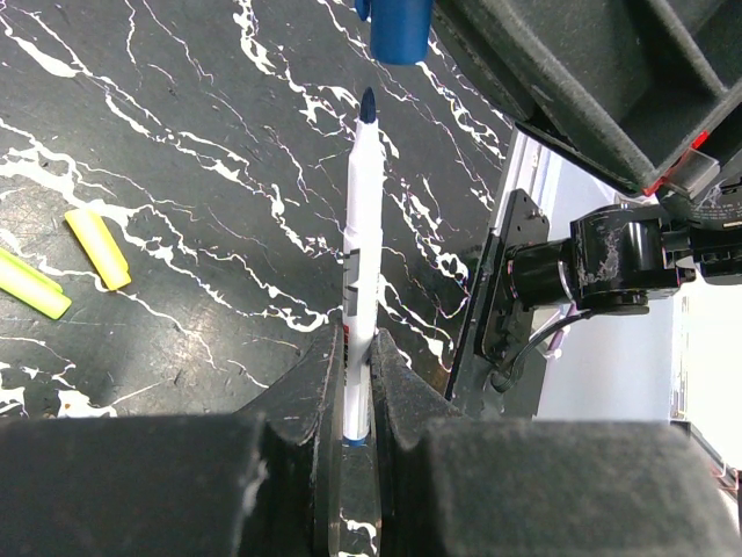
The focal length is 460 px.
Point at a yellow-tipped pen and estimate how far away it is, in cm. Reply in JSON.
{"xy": [86, 223], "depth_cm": 21.6}
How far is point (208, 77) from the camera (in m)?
0.28
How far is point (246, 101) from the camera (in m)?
0.29
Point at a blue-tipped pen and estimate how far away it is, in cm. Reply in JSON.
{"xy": [366, 115], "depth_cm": 10.0}
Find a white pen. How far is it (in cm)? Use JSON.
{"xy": [362, 237], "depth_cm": 11.3}
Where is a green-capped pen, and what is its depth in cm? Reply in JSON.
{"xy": [21, 281], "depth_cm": 19.8}
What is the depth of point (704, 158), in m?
0.11
